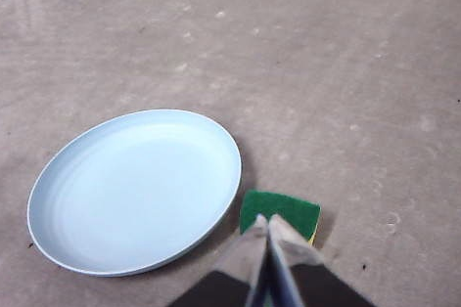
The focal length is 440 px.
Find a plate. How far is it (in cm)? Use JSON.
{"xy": [135, 191], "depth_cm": 43.1}
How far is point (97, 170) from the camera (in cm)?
45.4
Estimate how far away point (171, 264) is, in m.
0.376
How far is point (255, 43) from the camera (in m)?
0.609
